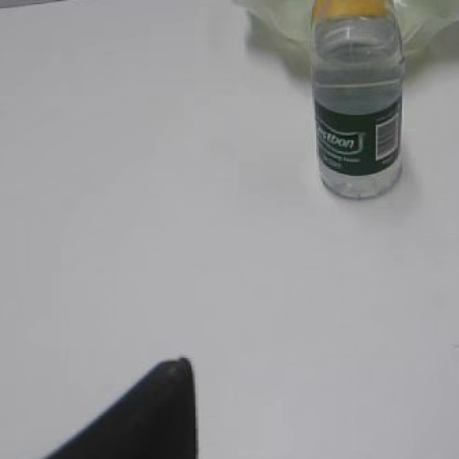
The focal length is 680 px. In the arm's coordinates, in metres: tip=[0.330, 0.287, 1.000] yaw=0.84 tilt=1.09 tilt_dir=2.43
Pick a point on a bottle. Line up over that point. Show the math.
Bottle: at (355, 85)
Going straight down, the gripper lands: below the image
Error right in the image ≈ 0.009 m
Error up in the image ≈ 0.278 m
Image right, in the arm's axes = (cos(yaw), sin(yaw)) = (cos(0.84), sin(0.84)) = (0.667, 0.745)
Image up, in the arm's axes = (-sin(yaw), cos(yaw)) = (-0.745, 0.667)
Move = error right × image right + error up × image up = 0.009 × (0.667, 0.745) + 0.278 × (-0.745, 0.667) = (-0.201, 0.192) m
New position = tip + move = (0.330, 0.287) + (-0.201, 0.192) = (0.129, 0.479) m
Length of the move = √((-0.201)² + 0.192²) = 0.278 m
Lined up to begin with (within 0.02 m)? 0.278 ≥ 0.02, so no
